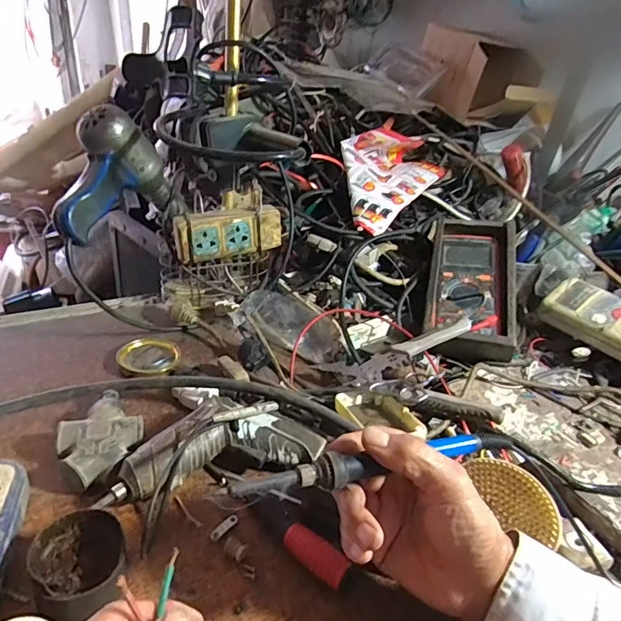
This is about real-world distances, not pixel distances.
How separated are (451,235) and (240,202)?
1.006 feet

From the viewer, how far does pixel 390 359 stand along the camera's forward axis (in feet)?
1.712

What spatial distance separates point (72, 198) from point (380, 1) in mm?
1177

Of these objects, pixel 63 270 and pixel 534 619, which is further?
pixel 63 270

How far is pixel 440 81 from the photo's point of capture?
3.342 ft

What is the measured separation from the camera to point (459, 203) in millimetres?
862

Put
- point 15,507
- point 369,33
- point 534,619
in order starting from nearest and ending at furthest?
point 534,619
point 15,507
point 369,33

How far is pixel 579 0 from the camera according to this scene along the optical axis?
87.2 cm

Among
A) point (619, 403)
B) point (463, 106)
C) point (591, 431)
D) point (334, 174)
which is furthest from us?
point (463, 106)

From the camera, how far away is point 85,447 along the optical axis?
382mm

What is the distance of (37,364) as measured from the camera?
510 millimetres

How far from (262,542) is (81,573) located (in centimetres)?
13.0

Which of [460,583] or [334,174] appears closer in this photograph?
[460,583]

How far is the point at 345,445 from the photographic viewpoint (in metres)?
0.309

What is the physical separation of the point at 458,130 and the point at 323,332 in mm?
596

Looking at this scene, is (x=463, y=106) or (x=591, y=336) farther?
(x=463, y=106)

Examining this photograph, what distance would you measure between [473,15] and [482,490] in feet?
3.631

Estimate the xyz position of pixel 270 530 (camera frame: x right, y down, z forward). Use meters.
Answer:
(-0.033, 0.178, 0.373)

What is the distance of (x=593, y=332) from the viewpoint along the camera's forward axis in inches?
22.56

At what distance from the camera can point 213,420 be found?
39.1cm

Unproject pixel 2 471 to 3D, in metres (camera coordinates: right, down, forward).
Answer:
(-0.234, 0.122, 0.351)

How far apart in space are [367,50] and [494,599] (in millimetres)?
1498

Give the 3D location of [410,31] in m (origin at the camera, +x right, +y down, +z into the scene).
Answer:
(0.273, -0.763, 1.264)
